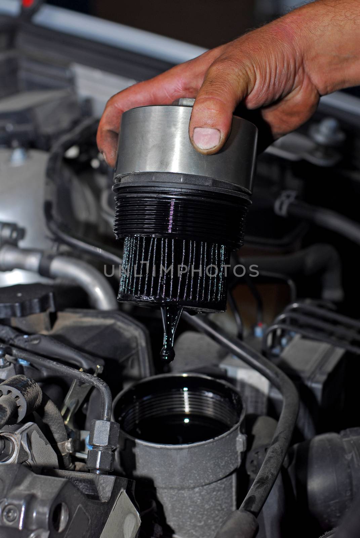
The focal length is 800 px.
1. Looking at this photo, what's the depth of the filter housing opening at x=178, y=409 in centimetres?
53.5
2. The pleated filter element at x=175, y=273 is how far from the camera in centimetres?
47.0
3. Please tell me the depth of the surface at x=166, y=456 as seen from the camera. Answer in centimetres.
47.0
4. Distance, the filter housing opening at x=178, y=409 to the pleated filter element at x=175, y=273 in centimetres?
11.2
